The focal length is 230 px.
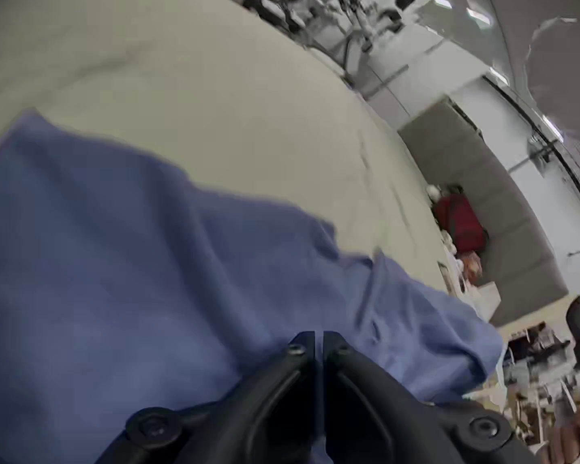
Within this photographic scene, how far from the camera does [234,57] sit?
26.9cm

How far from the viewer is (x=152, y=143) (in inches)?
5.06

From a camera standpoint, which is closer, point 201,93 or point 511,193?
point 201,93

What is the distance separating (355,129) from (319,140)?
23.0cm

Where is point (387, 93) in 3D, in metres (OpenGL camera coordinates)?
(1.297, 1.962, -2.637)

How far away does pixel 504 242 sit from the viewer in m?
0.59

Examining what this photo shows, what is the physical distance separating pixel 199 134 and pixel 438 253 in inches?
21.78

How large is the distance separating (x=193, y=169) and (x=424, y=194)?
0.76 meters

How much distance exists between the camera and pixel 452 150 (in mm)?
836

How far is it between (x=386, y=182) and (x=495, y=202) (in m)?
0.63

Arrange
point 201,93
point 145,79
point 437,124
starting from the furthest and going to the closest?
point 437,124, point 201,93, point 145,79

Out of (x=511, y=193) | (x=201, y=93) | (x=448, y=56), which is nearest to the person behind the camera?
(x=201, y=93)

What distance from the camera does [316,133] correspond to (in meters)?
0.31

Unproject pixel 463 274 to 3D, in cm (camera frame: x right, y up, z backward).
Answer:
(55.7, -13.9, -59.6)

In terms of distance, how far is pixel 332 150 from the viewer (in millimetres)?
323

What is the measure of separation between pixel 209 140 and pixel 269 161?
0.06 meters

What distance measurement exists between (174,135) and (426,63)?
3.53 metres

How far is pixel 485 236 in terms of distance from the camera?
61.9 centimetres

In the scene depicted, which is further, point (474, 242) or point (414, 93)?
point (414, 93)

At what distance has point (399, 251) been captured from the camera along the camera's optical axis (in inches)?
12.60

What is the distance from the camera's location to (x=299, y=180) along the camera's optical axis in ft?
0.74

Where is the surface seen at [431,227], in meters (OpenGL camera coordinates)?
(0.383, 0.014, -0.547)

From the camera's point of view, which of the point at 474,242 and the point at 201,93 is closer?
the point at 201,93
